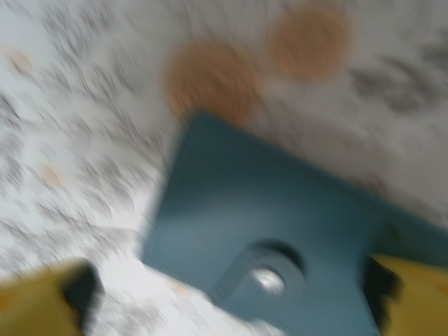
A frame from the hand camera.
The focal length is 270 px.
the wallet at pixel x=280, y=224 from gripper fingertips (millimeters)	28
